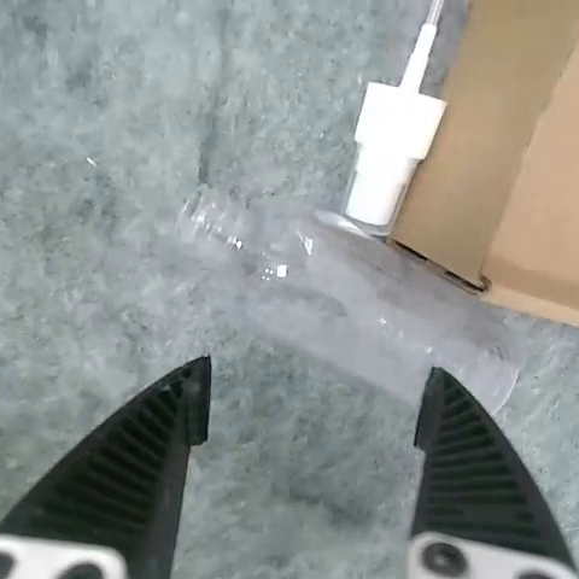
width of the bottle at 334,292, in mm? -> 48 millimetres
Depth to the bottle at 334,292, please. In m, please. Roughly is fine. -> 0.19 metres
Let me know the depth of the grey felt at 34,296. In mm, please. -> 165 millimetres
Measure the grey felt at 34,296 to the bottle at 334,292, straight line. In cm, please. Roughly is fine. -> 10 centimetres
